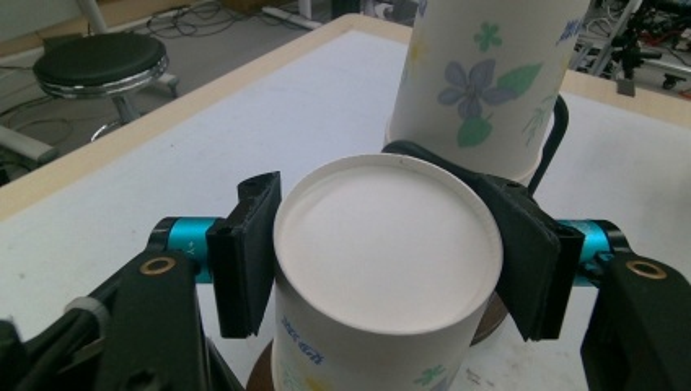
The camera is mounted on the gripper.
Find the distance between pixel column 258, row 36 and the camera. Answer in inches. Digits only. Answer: 81.9
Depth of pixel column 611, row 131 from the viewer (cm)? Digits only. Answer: 38.0
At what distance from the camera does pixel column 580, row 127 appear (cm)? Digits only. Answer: 38.4
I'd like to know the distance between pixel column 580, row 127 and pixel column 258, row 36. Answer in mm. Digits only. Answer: 2055
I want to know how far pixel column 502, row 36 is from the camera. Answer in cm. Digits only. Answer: 11.1
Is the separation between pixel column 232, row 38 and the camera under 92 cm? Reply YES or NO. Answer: NO.
